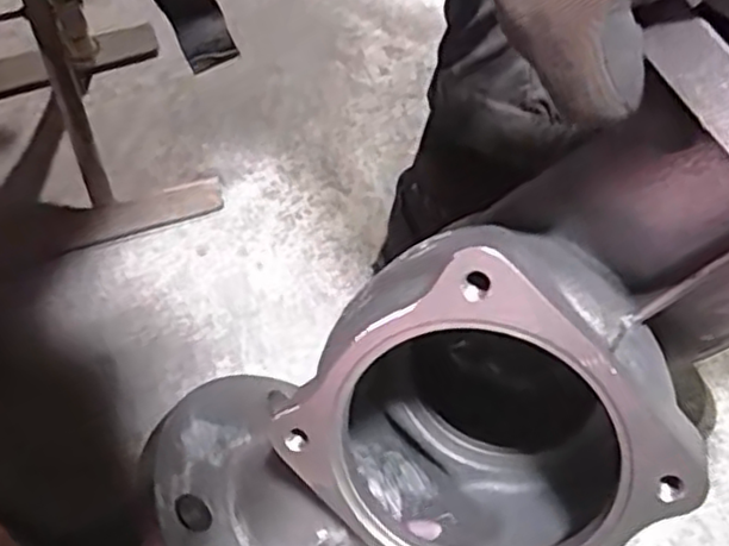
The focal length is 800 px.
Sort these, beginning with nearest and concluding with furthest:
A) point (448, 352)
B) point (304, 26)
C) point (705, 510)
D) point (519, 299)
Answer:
point (519, 299) → point (448, 352) → point (705, 510) → point (304, 26)

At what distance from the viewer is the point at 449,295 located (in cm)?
26.6

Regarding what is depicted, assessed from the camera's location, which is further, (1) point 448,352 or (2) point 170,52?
(2) point 170,52

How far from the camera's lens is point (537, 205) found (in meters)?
0.322

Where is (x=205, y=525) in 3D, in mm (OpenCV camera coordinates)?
(-72, 115, 355)

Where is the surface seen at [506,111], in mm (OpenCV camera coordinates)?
(79, -88, 448)

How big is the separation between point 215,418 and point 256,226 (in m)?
0.278

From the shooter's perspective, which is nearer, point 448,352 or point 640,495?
point 640,495

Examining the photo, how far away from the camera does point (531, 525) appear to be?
34.1 cm

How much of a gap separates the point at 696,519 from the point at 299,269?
332mm

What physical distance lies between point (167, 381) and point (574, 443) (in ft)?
1.018

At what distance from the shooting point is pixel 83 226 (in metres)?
0.647

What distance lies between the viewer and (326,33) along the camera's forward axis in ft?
2.712

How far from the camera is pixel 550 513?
0.344 metres

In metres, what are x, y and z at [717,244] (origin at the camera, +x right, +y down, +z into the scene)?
(0.117, -0.009, 0.261)

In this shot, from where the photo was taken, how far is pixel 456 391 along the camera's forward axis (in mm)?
437

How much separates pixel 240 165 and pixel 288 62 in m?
0.145

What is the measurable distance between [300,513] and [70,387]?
273mm

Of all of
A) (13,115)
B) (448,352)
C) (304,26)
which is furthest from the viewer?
(304,26)

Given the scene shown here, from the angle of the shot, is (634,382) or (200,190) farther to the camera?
(200,190)

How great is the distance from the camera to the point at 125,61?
791 mm

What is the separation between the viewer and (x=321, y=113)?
0.741 m

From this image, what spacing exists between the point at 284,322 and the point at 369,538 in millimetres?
293
